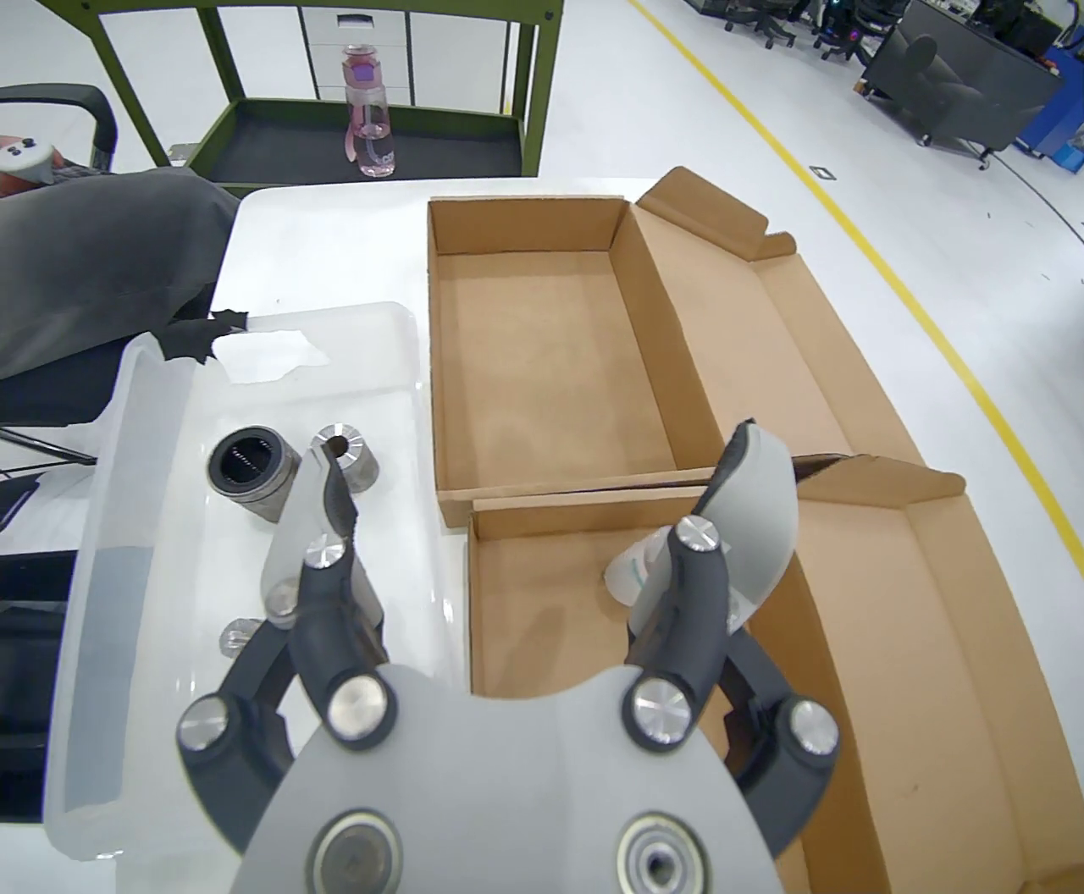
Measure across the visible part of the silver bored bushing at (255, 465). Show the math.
Physical size ≈ 5.1 cm
Endpoints: (236, 502), (274, 431)
Size in the image = √((274 − 236)² + (502 − 431)²) = 81 px
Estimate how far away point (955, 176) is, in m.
2.242
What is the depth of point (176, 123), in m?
1.567
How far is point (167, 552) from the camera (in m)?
0.296
